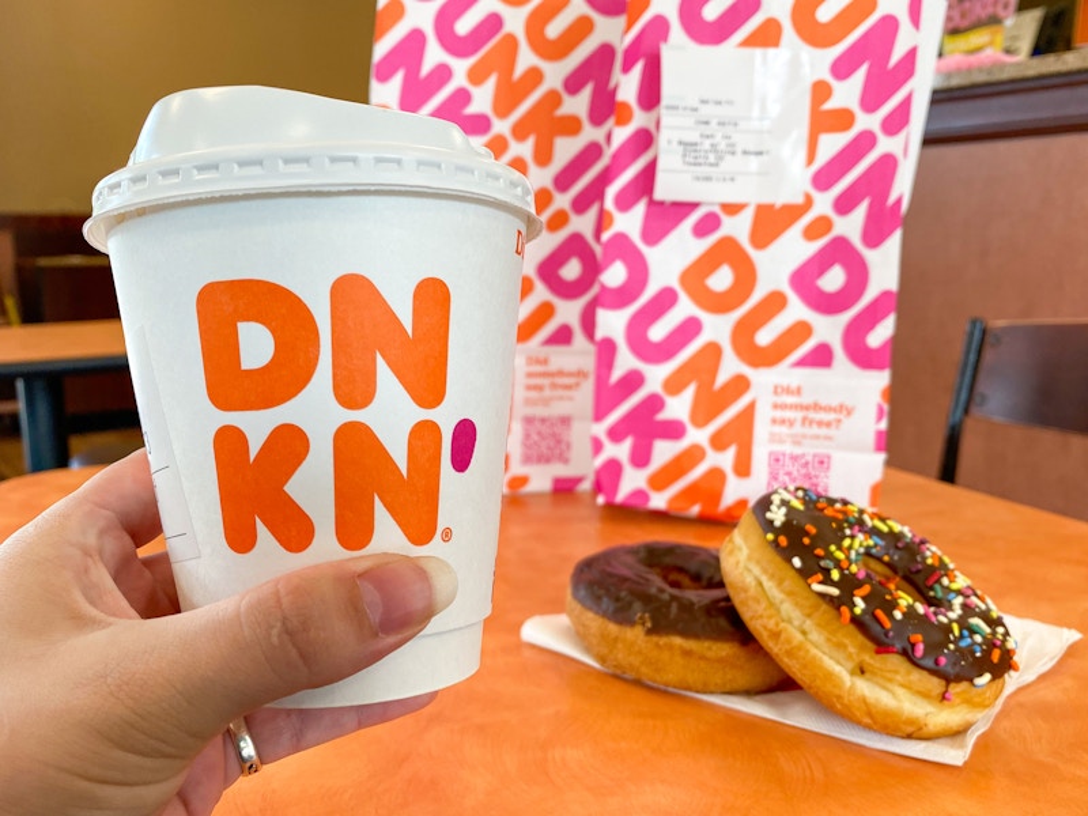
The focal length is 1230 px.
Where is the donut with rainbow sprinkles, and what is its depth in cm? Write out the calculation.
Position in the image: (867, 615)
Opposite edges: (739, 525), (994, 702)
Span in pixels = sqrt((994 - 739)^2 + (702 - 525)^2) = 310 px
Real span ≈ 8.7 cm
Depth = focal length * real span / span in pixels = 1230 * 8.7 / 310 = 34.5 cm
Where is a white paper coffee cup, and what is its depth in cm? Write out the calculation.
Position in the image: (318, 348)
Opposite edges: (259, 87), (400, 697)
Span in pixels = sqrt((400 - 259)^2 + (697 - 87)^2) = 626 px
Real span ≈ 13.3 cm
Depth = focal length * real span / span in pixels = 1230 * 13.3 / 626 = 26.1 cm
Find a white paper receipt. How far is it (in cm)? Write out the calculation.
Position in the image: (732, 125)
Opposite edges: (717, 201), (748, 48)
Span in pixels = sqrt((748 - 717)^2 + (201 - 48)^2) = 156 px
Real span ≈ 6.5 cm
Depth = focal length * real span / span in pixels = 1230 * 6.5 / 156 = 51.2 cm
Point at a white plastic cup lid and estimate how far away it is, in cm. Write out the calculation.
Position in the image: (295, 155)
Opposite edges: (108, 176), (528, 184)
Span in pixels = sqrt((528 - 108)^2 + (184 - 176)^2) = 420 px
Real span ≈ 8.8 cm
Depth = focal length * real span / span in pixels = 1230 * 8.8 / 420 = 25.8 cm
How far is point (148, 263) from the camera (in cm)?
26.4
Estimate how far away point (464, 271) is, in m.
0.27
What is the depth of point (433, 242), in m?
0.26
